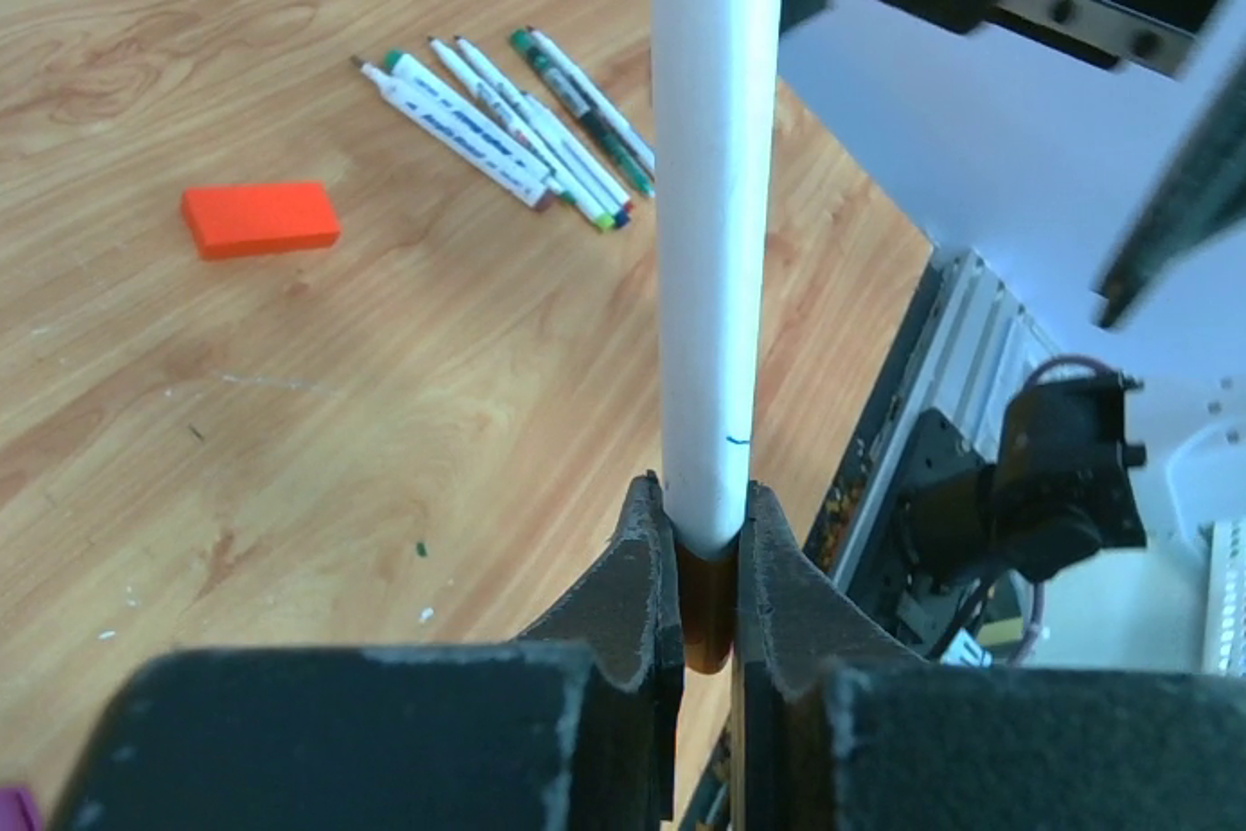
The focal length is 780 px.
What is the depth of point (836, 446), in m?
0.473
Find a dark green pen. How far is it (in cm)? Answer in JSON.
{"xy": [551, 74], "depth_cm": 43.8}
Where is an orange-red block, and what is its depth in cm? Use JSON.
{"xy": [259, 218], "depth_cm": 30.1}
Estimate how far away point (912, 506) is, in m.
0.465
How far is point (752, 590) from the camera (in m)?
0.093
